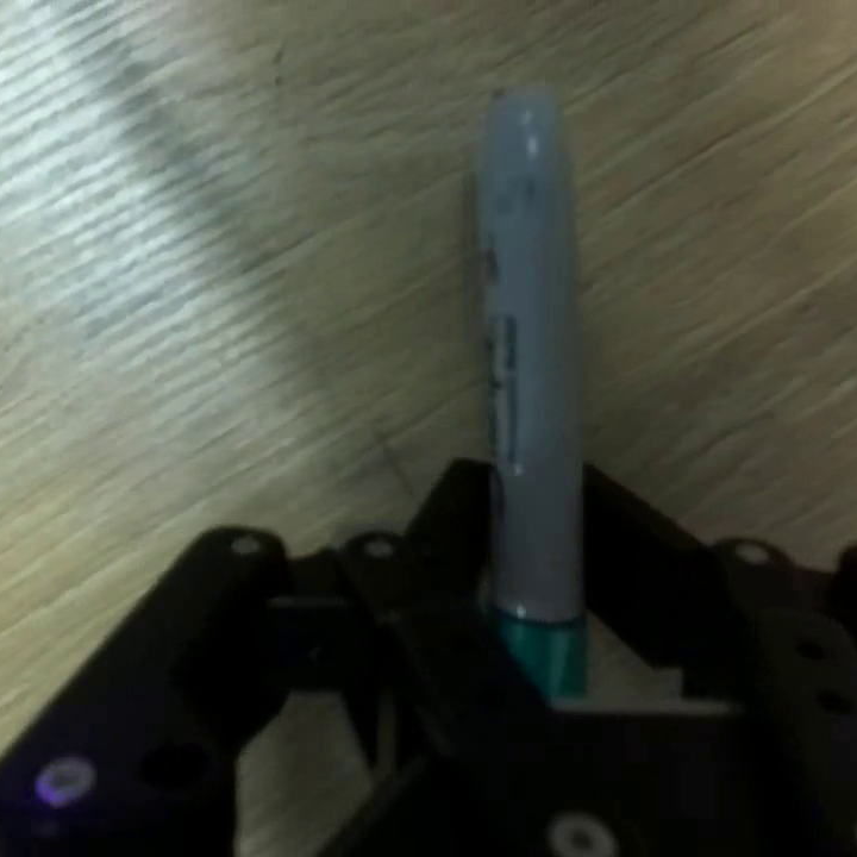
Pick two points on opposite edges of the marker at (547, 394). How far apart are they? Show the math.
Real size ~ 1.5 cm
Edges: (492, 397), (579, 393)
Apparent size = sqrt((579 - 492)**2 + (397 - 393)**2) = 87 px
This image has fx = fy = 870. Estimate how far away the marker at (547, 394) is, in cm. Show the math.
Depth = focal length * real size / apparent size = 870 * 1.5 / 87 = 15.0 cm
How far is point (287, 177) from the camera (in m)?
0.17
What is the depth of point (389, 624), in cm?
10.6
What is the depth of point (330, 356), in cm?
16.9
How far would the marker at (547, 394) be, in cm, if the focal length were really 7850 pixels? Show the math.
Depth = focal length * real size / apparent size = 7850 * 1.5 / 87 = 135.3 cm
